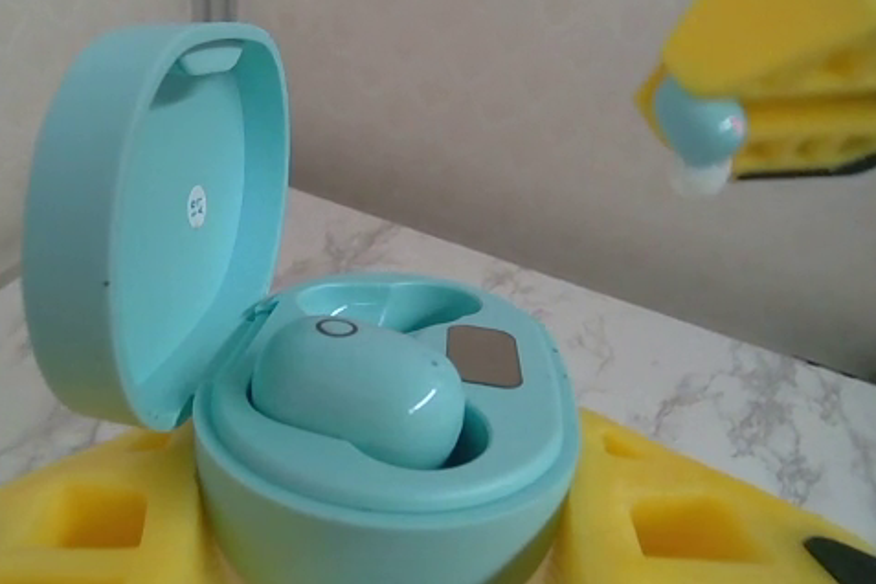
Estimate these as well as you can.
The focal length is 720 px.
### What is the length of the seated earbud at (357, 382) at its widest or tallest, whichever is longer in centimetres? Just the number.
2.0

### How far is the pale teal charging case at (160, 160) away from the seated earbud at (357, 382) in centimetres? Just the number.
3.3

